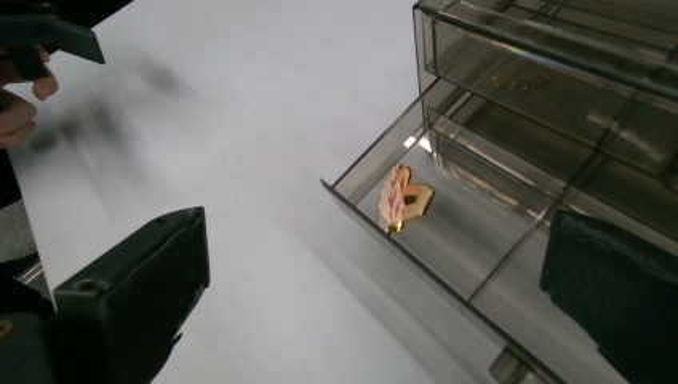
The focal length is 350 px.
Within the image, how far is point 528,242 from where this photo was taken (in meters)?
0.179

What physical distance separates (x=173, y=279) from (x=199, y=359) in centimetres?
16.1

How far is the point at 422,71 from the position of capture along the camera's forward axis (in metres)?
0.165

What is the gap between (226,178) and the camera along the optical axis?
10.37 inches

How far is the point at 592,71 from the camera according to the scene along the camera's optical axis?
103 mm

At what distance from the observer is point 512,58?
122 millimetres

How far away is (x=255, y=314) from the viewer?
0.202 m

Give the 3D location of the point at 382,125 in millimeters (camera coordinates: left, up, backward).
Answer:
(-32, 47, -246)

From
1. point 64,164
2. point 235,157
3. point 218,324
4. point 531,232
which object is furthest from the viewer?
point 64,164

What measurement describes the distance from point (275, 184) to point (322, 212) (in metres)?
0.044

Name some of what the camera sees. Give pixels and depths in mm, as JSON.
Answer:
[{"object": "small orange-pink trinket", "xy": [405, 199], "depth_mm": 164}]

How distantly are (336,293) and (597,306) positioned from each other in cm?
13.8

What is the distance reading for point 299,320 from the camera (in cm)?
19.3

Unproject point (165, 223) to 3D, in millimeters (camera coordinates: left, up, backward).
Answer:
(36, -7, -72)

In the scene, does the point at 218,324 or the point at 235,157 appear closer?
the point at 218,324

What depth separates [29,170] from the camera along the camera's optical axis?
13.47 inches

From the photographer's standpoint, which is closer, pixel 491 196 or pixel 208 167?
pixel 491 196

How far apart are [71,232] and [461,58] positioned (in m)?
0.315
